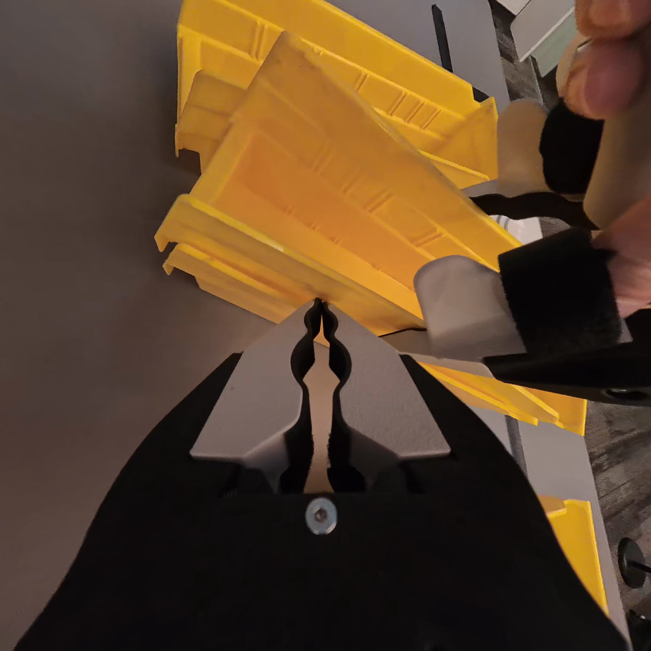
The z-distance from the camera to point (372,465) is 7cm.
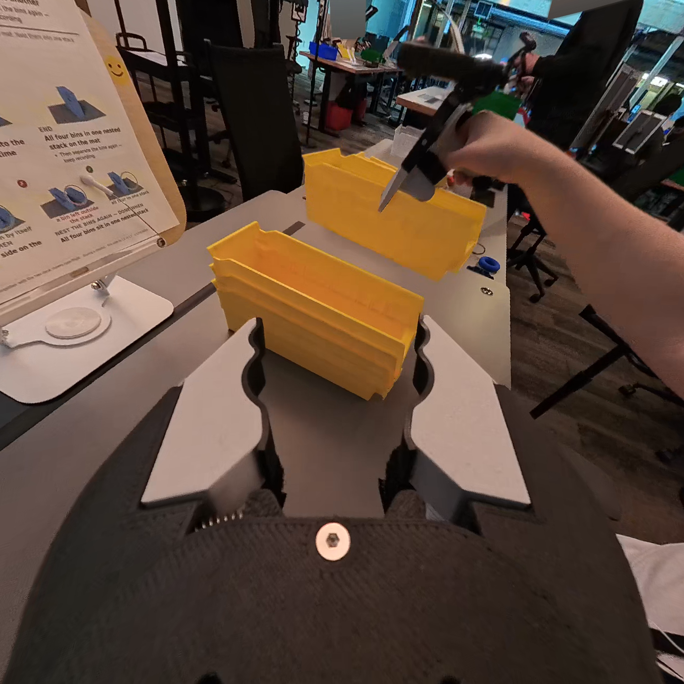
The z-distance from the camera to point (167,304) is 49cm.
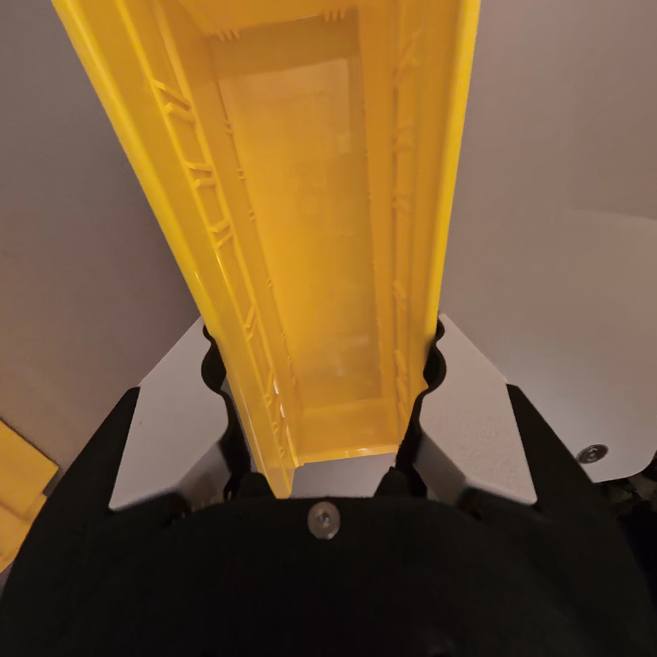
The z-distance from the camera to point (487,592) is 4cm.
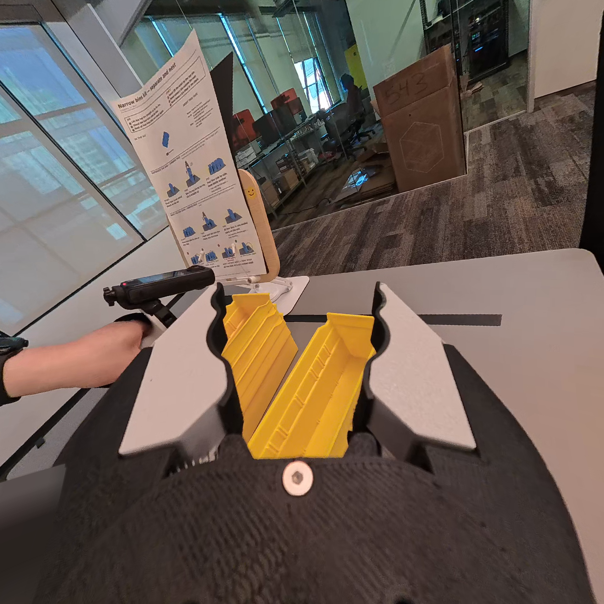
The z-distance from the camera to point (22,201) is 231cm.
